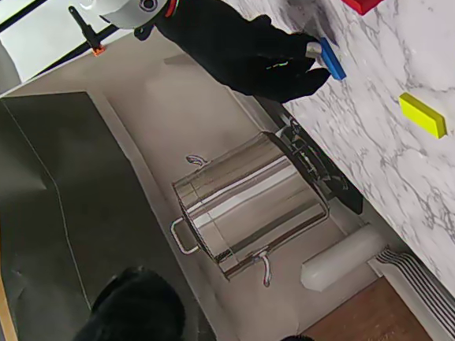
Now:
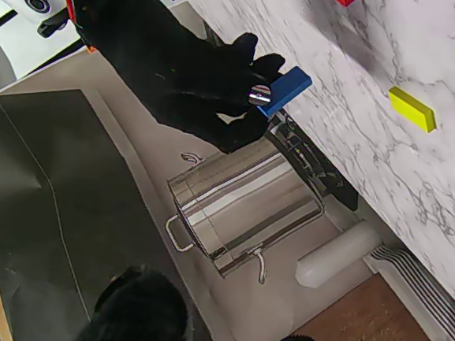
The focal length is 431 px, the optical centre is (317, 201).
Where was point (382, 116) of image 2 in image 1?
[391, 122]
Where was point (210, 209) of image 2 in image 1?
[215, 211]
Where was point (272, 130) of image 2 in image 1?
[277, 133]
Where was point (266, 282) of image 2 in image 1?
[271, 285]
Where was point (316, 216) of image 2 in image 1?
[321, 219]
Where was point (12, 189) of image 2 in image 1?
[18, 190]
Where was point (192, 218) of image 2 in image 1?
[197, 220]
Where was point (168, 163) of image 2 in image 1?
[173, 166]
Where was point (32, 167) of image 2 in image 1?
[38, 168]
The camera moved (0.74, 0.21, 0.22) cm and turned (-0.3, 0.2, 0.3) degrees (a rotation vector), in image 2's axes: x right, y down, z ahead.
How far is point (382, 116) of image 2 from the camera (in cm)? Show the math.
Match in image 1: (391, 122)
Lens distortion: small
With the camera's turn undone = (391, 122) rotated by (0.3, -0.2, -0.3) degrees = (389, 119)
Shift in x = 389 - 382 = 7 px, too small to triangulate
Depth ≈ 40.7 cm
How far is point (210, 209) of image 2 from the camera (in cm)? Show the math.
Match in image 1: (215, 211)
Lens distortion: small
With the camera's turn undone = (215, 211) rotated by (0.3, -0.2, -0.3) degrees = (213, 209)
Shift in x = 213 - 210 = 3 px, too small to triangulate
Depth ≈ 85.9 cm
